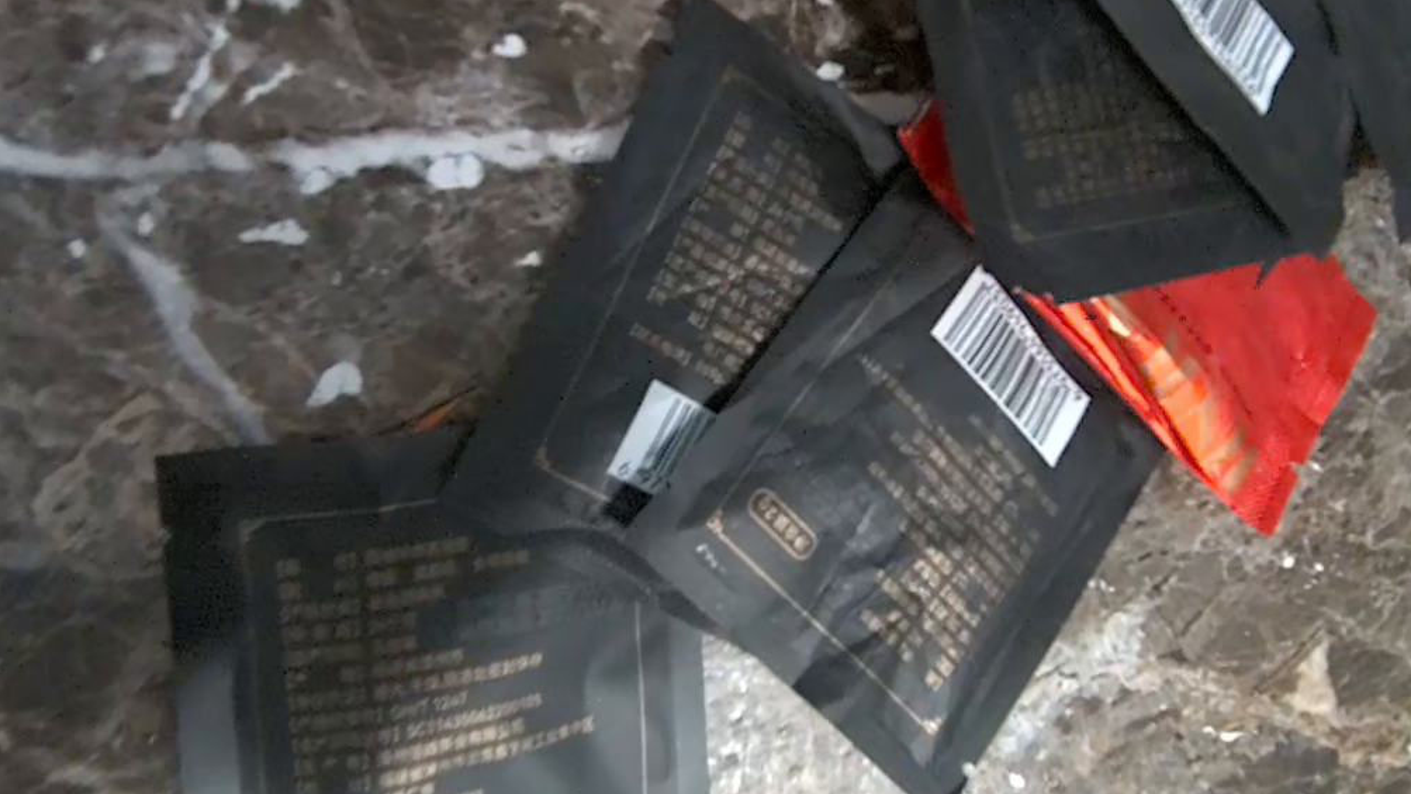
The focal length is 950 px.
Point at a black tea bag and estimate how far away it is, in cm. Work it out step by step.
Location: (891, 513)
Edge pixels: (784, 678), (1042, 335)
Span in the image = sqrt((1042 - 784)^2 + (678 - 335)^2) = 429 px
True span: about 7.7 cm
Depth = focal length * true span / span in the image = 950 * 7.7 / 429 = 17.1 cm
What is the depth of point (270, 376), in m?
0.14
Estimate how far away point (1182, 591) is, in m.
0.20
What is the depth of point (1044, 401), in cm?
18.0
